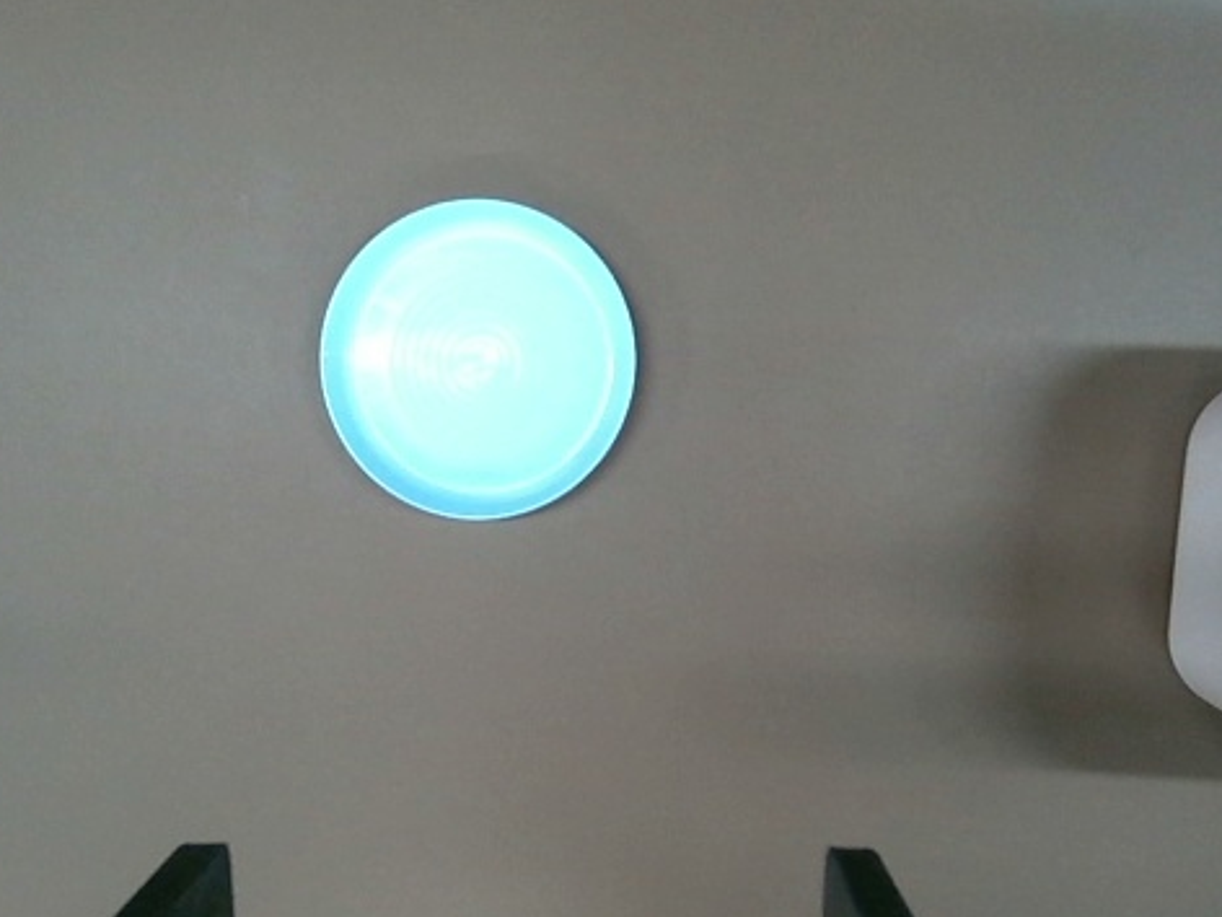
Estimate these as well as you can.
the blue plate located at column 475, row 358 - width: 18.4 cm.
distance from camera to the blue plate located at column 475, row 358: 59.5 cm.
